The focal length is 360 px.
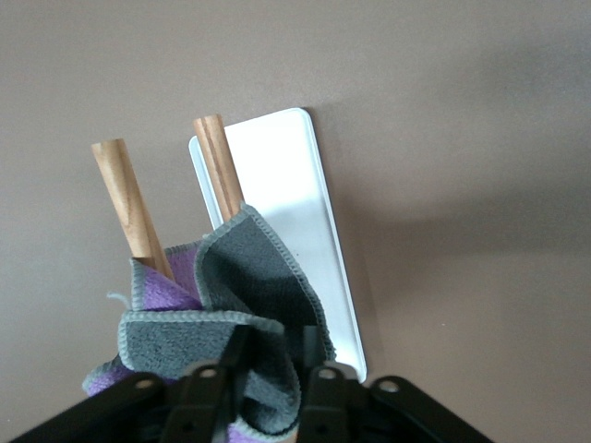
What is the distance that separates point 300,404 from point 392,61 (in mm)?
215

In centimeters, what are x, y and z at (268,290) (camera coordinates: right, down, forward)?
(-1.5, 3.2, 17.9)

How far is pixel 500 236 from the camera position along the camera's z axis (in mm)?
251

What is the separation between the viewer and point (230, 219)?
18.5cm

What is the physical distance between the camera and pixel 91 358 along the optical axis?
434mm

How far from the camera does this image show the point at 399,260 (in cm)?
27.9

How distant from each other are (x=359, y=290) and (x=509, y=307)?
4.38 inches

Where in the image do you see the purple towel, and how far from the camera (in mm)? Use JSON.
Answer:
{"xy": [250, 278], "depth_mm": 181}

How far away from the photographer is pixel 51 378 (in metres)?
0.473

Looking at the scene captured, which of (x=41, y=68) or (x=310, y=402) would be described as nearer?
(x=310, y=402)

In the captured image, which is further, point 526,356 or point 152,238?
point 526,356

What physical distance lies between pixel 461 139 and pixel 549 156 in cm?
5.5

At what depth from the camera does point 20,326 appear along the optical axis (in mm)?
457

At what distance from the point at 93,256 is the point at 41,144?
0.402 feet

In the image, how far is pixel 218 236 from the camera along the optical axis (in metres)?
0.180

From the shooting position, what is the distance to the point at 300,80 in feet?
0.853

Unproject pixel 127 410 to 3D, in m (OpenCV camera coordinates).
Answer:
(-0.048, 0.052, 0.099)

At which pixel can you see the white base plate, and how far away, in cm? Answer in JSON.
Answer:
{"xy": [287, 185], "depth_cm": 28.3}

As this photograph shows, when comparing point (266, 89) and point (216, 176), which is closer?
point (216, 176)
